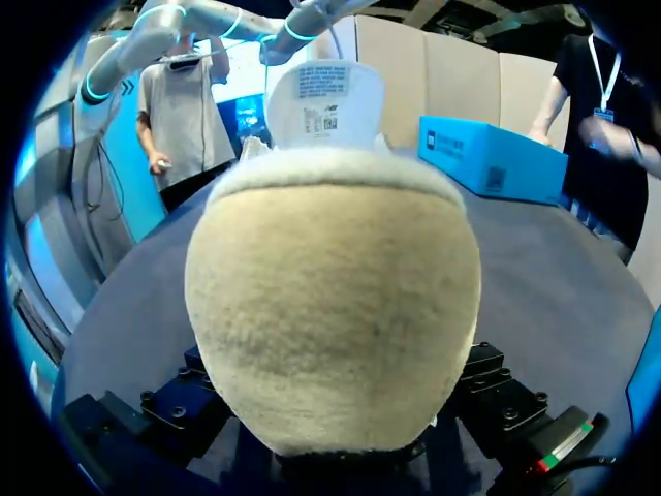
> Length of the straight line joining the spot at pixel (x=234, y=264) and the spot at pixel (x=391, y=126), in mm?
about 1976 millimeters
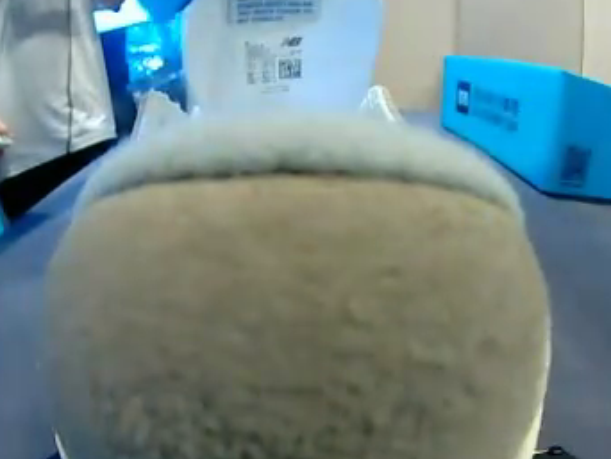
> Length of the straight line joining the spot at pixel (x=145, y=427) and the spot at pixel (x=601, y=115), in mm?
about 462 millimeters
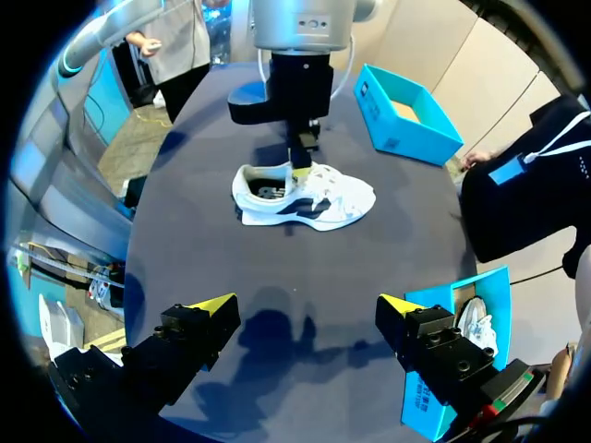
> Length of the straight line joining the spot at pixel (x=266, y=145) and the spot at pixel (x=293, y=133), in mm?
about 290 millimeters
